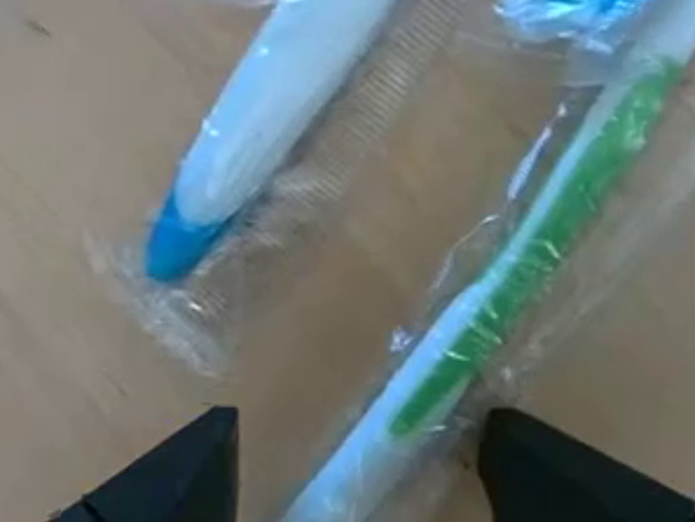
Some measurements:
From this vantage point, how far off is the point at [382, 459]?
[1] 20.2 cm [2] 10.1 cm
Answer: [2]
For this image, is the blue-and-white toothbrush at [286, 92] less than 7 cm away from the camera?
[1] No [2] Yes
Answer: [1]
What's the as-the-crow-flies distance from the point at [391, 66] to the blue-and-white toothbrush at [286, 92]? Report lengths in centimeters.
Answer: 1.5 cm
